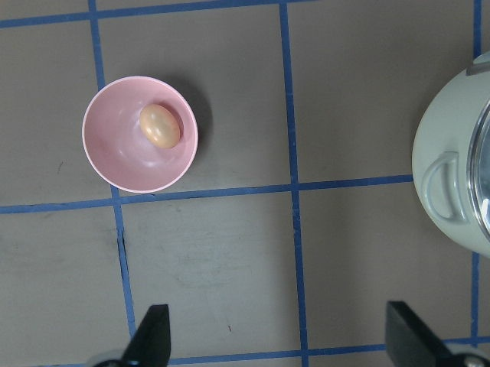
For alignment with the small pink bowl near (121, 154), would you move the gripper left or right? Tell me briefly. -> The small pink bowl? left.
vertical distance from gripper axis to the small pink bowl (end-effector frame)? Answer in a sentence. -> Move 6 cm up.
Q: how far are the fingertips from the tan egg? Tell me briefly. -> Around 32 cm, I'd say.
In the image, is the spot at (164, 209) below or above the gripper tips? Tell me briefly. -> In the image, the spot at (164, 209) is above the gripper tips.
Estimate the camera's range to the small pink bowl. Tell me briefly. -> About 46 cm from the camera.
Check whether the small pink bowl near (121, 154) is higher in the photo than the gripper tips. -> Yes.
